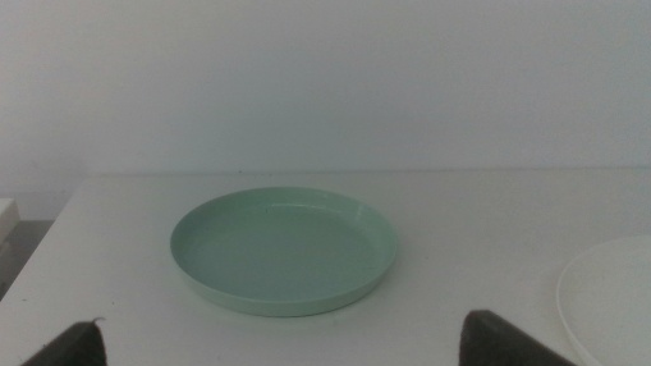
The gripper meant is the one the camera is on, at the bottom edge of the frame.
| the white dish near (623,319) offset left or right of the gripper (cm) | 23.9 right |
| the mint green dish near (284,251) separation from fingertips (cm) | 36.1 |
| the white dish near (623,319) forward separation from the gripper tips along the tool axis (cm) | 23.5 |
